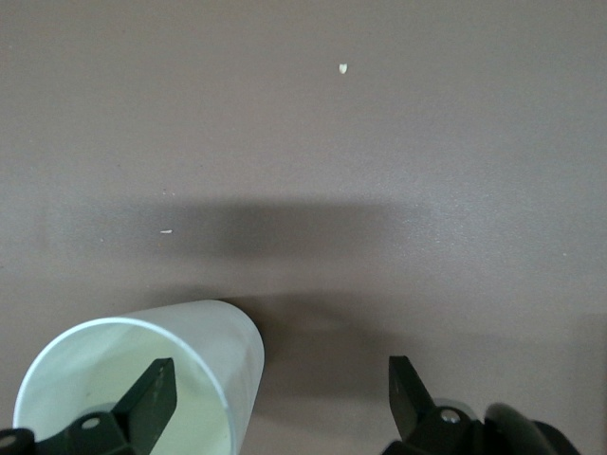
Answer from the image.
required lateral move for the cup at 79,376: left
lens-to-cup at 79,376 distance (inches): 5.5
